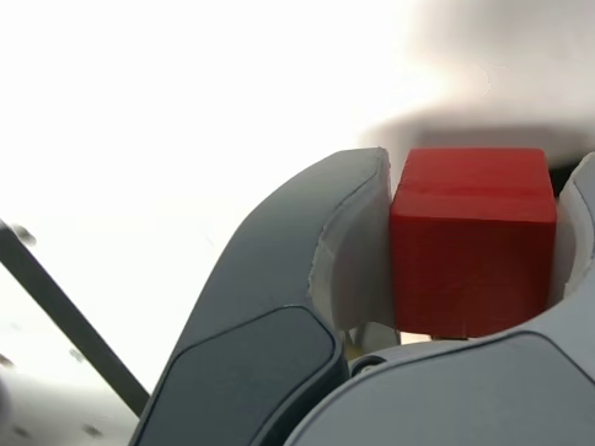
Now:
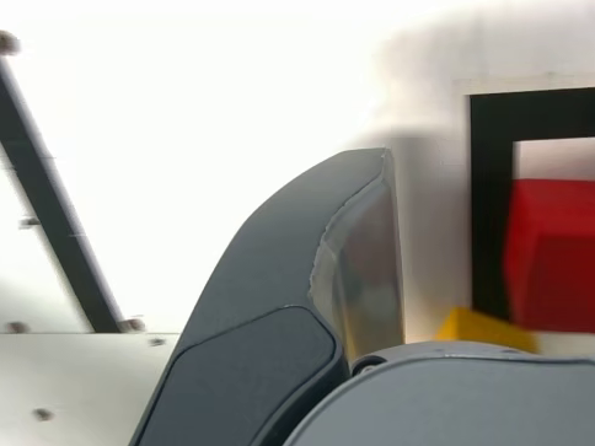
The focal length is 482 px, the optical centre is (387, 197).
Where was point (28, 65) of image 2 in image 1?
[45, 247]
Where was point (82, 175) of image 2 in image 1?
[106, 315]
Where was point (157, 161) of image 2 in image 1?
[157, 296]
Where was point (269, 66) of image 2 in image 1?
[217, 216]
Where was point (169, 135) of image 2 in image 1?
[159, 277]
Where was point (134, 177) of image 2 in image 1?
[144, 310]
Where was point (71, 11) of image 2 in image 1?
[63, 205]
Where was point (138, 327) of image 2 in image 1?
hidden
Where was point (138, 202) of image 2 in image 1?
[152, 327]
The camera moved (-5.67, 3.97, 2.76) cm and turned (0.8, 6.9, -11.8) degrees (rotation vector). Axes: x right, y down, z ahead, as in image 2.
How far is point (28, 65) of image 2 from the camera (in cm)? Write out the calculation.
Same point in image 1: (45, 247)
Lens distortion: small
Corrected for the turn = (45, 247) rotated by (-0.8, -6.9, 11.8) degrees = (-55, 174)
Shift in y = 174 - 65 = 109 px
Pixels from centre = 174 - 197 = -23 px
Depth = (focal length × move down - pixels from centre × move ahead) / shift = (482 × 3.97 - (-23) × 2.76) / 109 = (1913.54 - (-63.48)) / 109 = 1977.02 / 109 = 18.1 cm
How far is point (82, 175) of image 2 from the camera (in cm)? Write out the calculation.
Same point in image 1: (106, 315)
Lens distortion: small
Corrected for the turn = (106, 315) rotated by (-0.8, -6.9, 11.8) degrees = (0, 261)
Shift in y = 261 - 175 = 86 px
Pixels from centre = 261 - 197 = 64 px
Depth = (focal length × move down - pixels from centre × move ahead) / shift = (482 × 3.97 - 64 × 2.76) / 86 = (1913.54 - 176.64) / 86 = 1736.9 / 86 = 20.2 cm
